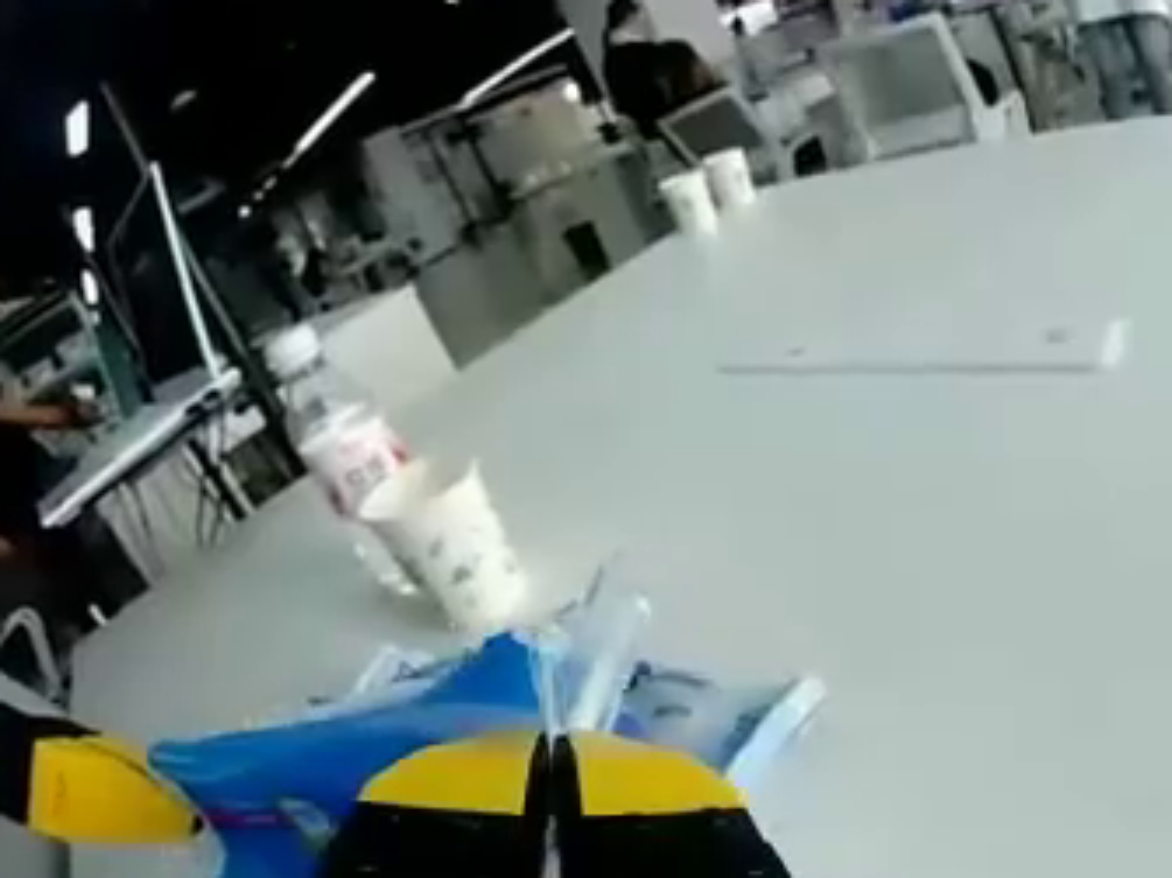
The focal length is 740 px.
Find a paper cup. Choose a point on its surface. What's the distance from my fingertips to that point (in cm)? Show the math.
Where the fingertips would meet: at (606, 710), depth ≈ 12.8 cm
Paper cup: at (428, 515), depth ≈ 36.0 cm
Ahead = object depth - fingertip depth = 36.0 - 12.8 = 23.2 cm
Right of the fingertips ≈ -6.9 cm
Down from the fingertips ≈ -0.3 cm
Distance = sqrt(ahead^2 + right^2 + down^2) = sqrt(23.2^2 + (-6.9)^2 + (-0.3)^2) = 24.2 cm
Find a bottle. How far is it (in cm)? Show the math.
Position in the image: (351, 449)
Opposite edges: (317, 479), (394, 432)
Apparent size = sqrt((394 - 317)^2 + (479 - 432)^2) = 90 px
Actual size ≈ 5.5 cm
Depth = focal length * actual size / apparent size = 740 * 5.5 / 90 = 45.2 cm
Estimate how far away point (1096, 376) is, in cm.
31.1
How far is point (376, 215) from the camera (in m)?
5.369
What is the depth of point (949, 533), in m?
0.280
